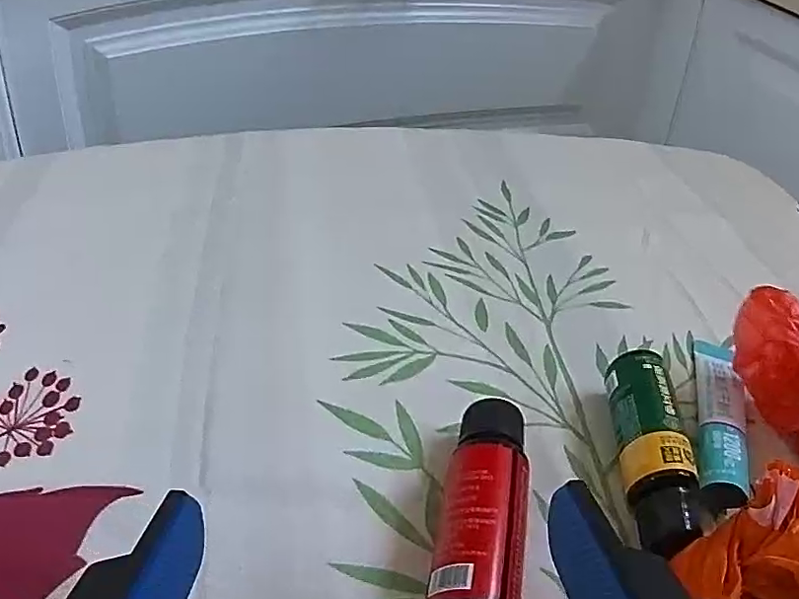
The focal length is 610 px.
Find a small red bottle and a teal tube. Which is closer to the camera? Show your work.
Small red bottle: at (477, 562), depth ≈ 13.4 cm
Teal tube: at (719, 389), depth ≈ 20.1 cm
Comparison: 13.4 < 20.1
Closer to the camera: small red bottle
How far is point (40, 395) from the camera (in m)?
0.192
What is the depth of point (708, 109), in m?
0.673
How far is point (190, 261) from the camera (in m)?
0.253
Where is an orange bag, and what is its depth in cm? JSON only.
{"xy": [790, 362], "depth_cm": 17.2}
